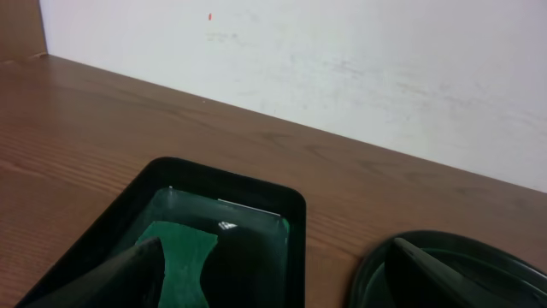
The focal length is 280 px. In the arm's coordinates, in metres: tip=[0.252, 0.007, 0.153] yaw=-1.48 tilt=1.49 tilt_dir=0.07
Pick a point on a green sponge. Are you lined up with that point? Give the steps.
Green sponge: pixel (189, 243)
Spot straight below the gripper: below the picture
Error right in the picture ~ -0.047 m
Error up in the picture ~ 0.126 m
Picture right, in the arm's axes = (cos(yaw), sin(yaw)) = (cos(-1.48), sin(-1.48)) = (0.091, -0.996)
Picture up, in the arm's axes = (-sin(yaw), cos(yaw)) = (0.996, 0.091)
Move = error right * picture right + error up * picture up = -0.047 * (0.091, -0.996) + 0.126 * (0.996, 0.091) = (0.121, 0.058) m
Goal = tip + move = (0.252, 0.007) + (0.121, 0.058) = (0.373, 0.065) m
Length of the move = sqrt(0.121**2 + 0.058**2) = 0.134 m
Lined up (within 0.02 m)? 0.134 >= 0.02, so no
